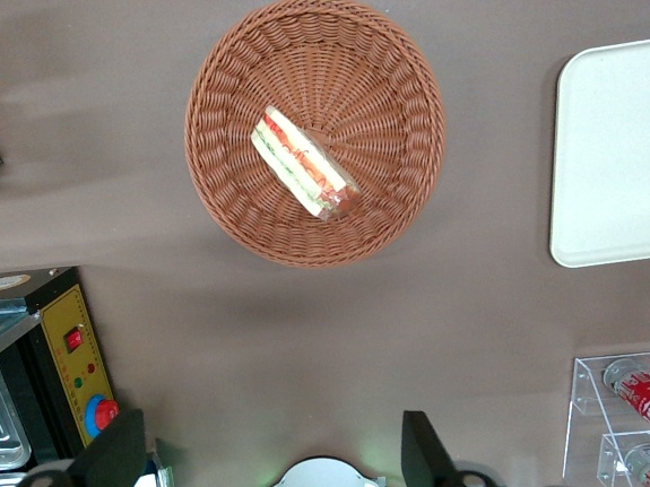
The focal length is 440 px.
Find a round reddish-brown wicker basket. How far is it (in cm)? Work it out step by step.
Location: (227, 170)
Endpoints: (184, 133), (444, 133)
Apparent size = 444 − 184 = 260 px
Physical size ≈ 29.0 cm
Depth = focal length × physical size ÷ apparent size = 440 × 29.0 ÷ 260 = 49.1 cm
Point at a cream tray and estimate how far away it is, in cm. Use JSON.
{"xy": [612, 158], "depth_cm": 54.3}
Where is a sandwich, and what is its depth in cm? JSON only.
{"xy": [304, 164], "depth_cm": 45.8}
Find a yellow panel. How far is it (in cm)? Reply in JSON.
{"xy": [75, 362], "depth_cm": 57.8}
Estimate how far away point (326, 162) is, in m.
0.45
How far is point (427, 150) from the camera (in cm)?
49.8
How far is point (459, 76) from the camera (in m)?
0.52
